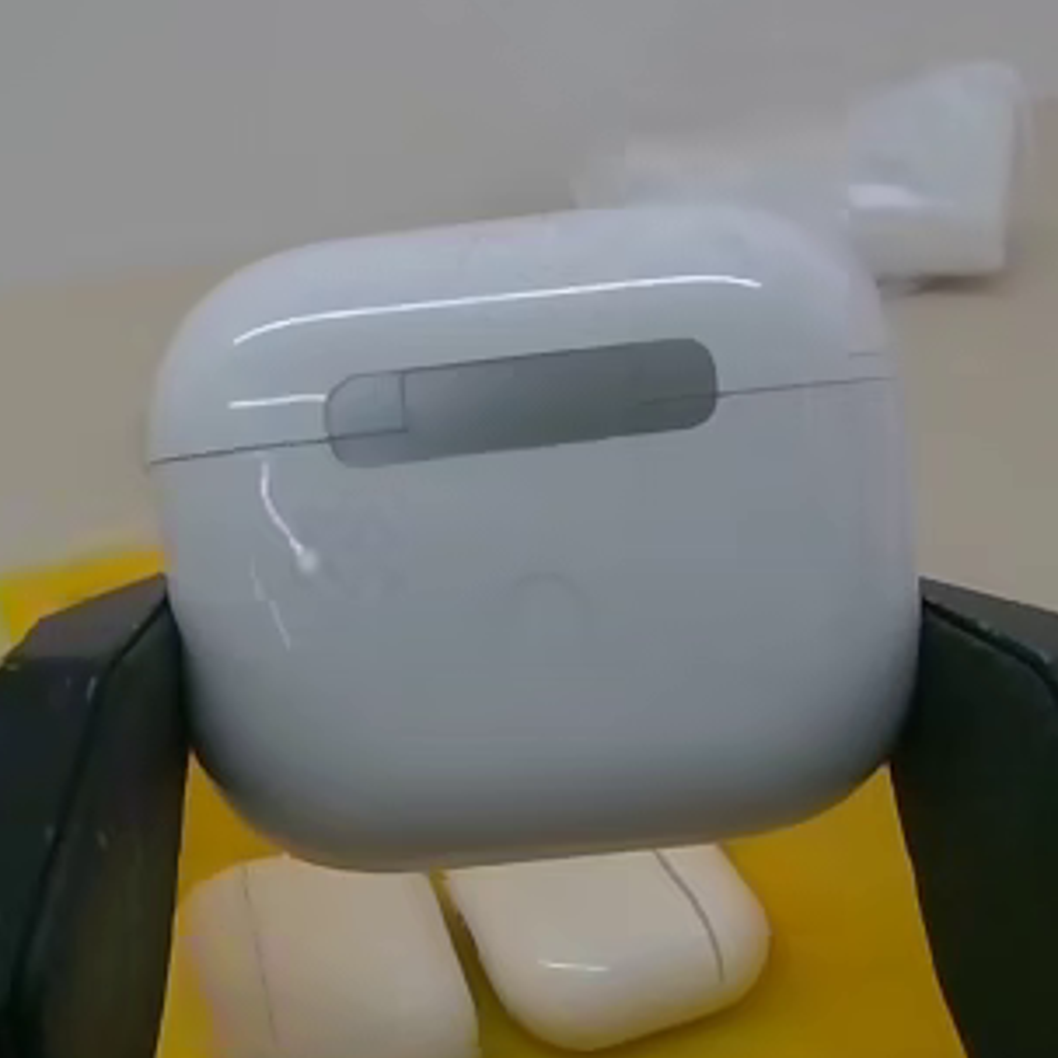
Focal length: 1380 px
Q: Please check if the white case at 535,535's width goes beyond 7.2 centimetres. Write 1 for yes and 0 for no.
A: 0
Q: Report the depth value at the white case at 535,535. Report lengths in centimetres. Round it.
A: around 9 centimetres
